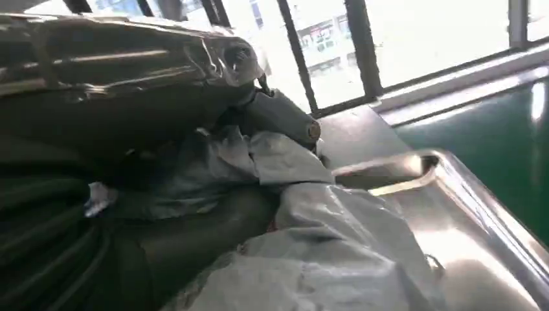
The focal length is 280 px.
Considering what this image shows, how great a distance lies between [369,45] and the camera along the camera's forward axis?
177.2 centimetres
